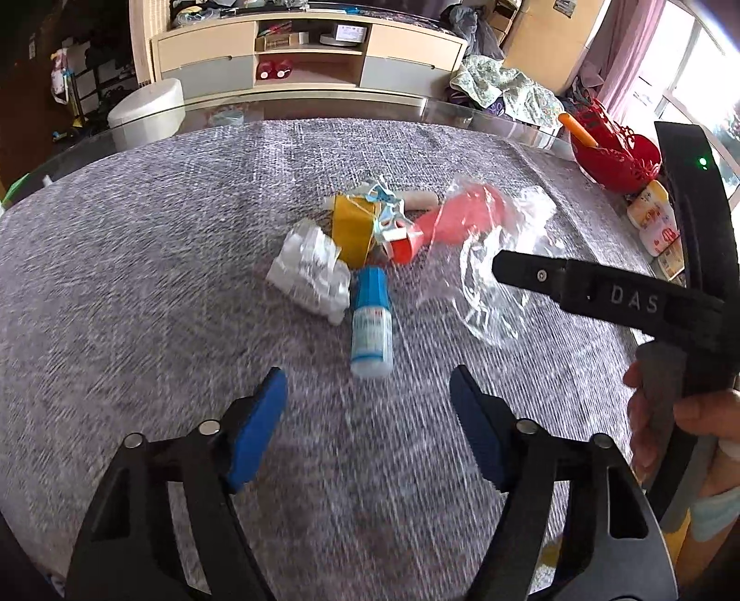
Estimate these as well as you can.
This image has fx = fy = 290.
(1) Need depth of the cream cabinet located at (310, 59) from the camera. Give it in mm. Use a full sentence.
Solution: Along the camera's viewing axis, the cream cabinet located at (310, 59) is 1087 mm out.
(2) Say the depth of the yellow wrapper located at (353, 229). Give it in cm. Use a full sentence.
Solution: Along the camera's viewing axis, the yellow wrapper located at (353, 229) is 14.1 cm out.
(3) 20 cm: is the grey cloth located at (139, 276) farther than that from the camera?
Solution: Nope
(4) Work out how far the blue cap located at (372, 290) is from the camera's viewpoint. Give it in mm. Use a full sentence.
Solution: The blue cap located at (372, 290) has a depth from the camera of 145 mm.
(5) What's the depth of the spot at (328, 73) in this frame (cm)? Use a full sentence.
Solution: The spot at (328, 73) sits 112.8 cm from the camera.
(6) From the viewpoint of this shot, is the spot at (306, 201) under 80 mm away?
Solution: Nope
